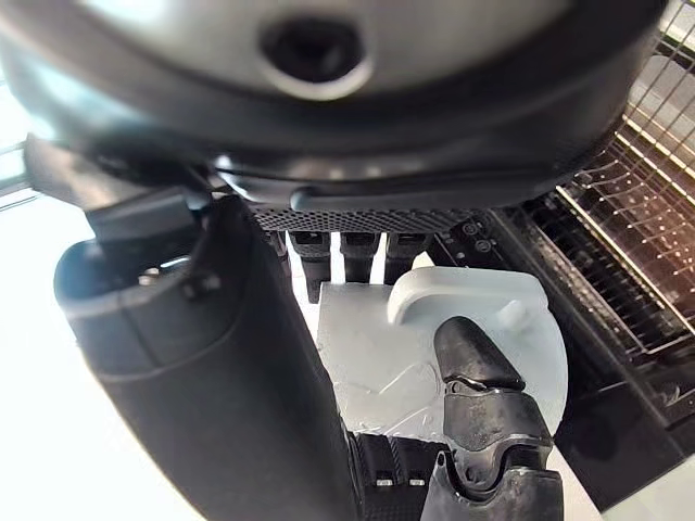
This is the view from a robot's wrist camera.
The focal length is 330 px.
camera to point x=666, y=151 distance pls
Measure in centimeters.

40.3 centimeters

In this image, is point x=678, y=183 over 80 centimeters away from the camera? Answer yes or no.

no

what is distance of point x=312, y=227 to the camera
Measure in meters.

0.089 meters

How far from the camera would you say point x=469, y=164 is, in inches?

2.1 inches

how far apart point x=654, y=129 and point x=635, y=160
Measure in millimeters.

47 millimeters

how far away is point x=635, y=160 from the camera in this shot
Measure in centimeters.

41.2 centimeters

